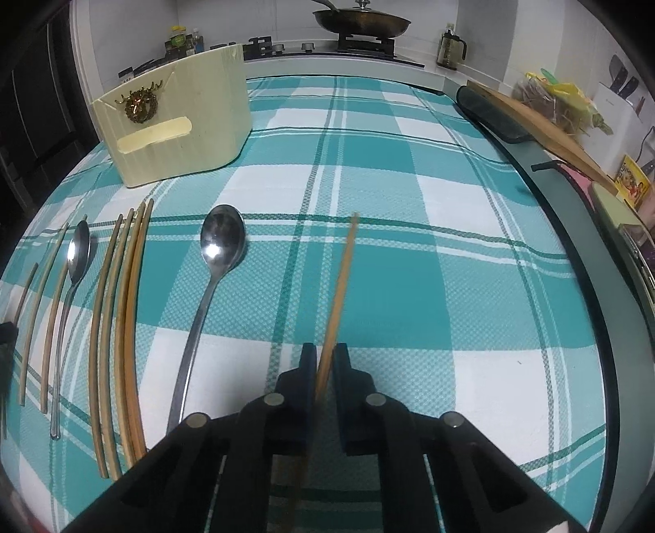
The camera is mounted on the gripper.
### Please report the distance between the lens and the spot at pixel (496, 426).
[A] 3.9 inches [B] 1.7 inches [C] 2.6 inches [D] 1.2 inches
[A]

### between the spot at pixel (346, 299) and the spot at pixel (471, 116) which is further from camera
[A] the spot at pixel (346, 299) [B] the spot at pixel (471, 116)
[B]

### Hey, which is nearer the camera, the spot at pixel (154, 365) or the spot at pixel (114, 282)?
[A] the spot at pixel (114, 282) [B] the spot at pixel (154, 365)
[B]

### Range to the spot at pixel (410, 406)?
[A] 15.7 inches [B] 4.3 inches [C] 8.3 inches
[B]

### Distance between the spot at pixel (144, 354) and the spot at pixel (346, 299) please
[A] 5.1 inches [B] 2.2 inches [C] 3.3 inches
[A]

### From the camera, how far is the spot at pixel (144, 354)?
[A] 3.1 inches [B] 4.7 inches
[B]

